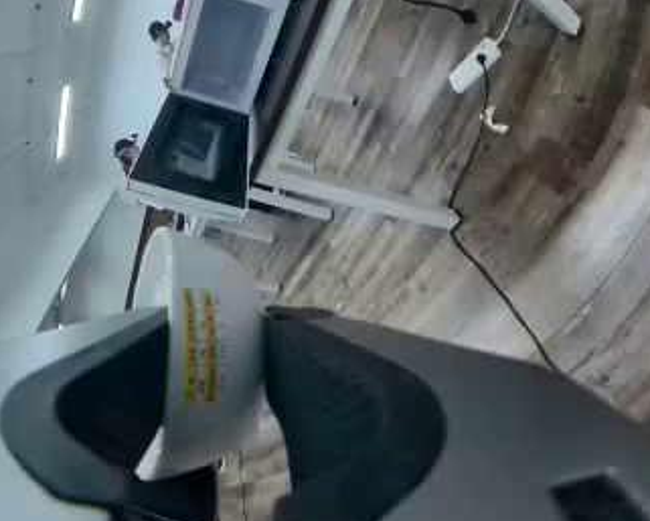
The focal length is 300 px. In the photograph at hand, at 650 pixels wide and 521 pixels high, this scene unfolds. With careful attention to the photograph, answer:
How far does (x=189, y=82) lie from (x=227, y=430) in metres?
0.83

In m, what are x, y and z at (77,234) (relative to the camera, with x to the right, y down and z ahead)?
(-3.616, -0.158, 3.636)

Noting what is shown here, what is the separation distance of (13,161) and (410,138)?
4808 millimetres

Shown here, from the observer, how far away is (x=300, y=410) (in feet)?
0.32

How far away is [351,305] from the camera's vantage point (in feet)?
5.32

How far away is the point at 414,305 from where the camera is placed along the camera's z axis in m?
1.26

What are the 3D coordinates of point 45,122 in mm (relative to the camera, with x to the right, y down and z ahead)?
(-4148, -1830, 2974)

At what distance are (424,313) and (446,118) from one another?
0.74 m

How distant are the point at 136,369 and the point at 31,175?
5.57 m

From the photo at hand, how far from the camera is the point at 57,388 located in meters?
0.05

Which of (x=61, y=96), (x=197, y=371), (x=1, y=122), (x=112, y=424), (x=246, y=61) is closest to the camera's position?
(x=112, y=424)

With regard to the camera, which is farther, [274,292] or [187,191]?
[274,292]

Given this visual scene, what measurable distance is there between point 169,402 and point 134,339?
0.098ft

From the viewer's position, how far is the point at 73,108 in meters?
3.39

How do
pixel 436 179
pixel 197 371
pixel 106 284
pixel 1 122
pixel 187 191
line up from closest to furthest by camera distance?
pixel 197 371
pixel 187 191
pixel 436 179
pixel 1 122
pixel 106 284

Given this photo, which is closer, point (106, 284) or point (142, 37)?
point (142, 37)

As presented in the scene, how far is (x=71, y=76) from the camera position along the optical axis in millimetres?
2990

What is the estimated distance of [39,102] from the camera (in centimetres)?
266.1

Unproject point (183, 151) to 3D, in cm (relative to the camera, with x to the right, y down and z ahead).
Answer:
(-30.0, -22.7, 57.7)

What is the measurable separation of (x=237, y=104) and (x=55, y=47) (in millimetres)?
4421

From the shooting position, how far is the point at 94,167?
13.645 feet

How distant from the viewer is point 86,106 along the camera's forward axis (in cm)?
352.5

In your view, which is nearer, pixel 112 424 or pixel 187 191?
pixel 112 424
